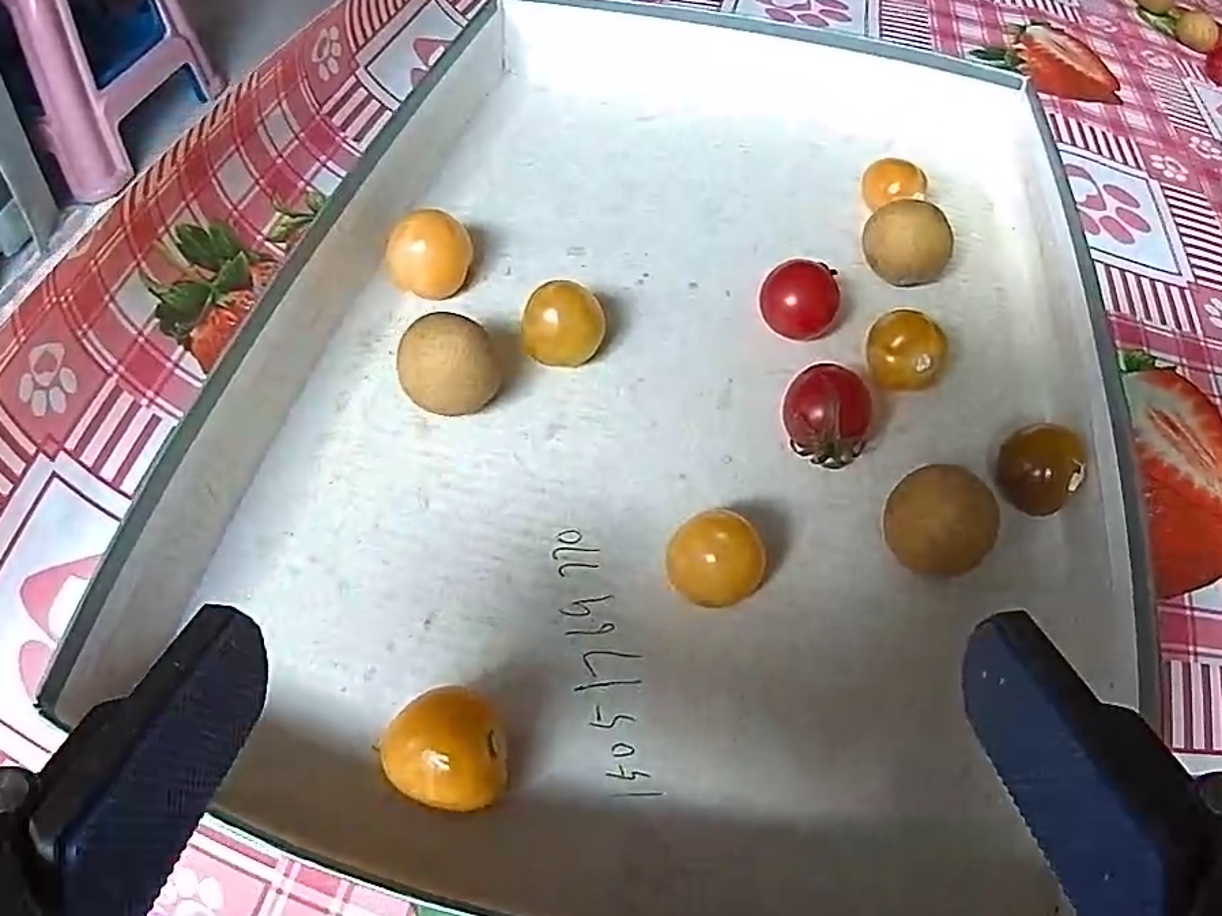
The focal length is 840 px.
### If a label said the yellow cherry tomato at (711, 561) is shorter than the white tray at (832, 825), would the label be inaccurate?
no

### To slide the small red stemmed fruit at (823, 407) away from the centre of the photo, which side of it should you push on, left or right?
left

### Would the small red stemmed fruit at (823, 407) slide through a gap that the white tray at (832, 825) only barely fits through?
yes

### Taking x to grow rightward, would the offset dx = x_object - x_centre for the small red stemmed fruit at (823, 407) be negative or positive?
positive

